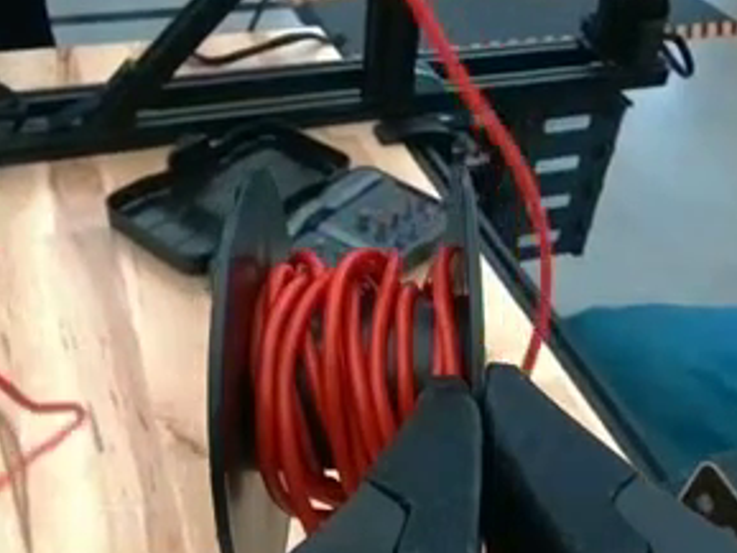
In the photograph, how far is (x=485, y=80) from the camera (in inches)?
28.31

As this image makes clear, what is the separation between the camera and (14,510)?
0.398 m

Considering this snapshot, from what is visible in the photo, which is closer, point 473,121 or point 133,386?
point 133,386

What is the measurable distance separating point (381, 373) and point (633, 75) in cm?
71.3

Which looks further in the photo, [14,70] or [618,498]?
[14,70]

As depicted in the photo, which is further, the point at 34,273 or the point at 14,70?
the point at 14,70

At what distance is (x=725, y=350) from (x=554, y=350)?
228mm

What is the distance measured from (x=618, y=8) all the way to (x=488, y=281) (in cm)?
33.7

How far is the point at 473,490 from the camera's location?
0.071 metres

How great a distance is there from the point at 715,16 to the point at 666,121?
0.911m

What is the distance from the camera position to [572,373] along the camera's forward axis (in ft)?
1.588

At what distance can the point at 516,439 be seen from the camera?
82 mm

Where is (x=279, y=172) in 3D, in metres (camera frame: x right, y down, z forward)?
(-0.065, -0.077, 0.613)

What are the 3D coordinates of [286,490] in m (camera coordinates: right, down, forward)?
(-0.011, 0.030, 0.119)

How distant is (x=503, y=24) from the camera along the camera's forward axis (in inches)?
108.99

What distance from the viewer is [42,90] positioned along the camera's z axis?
0.652m

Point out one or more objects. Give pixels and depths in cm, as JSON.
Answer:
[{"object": "small black round spool", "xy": [251, 350], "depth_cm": 12.2}]

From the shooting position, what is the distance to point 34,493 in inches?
16.01
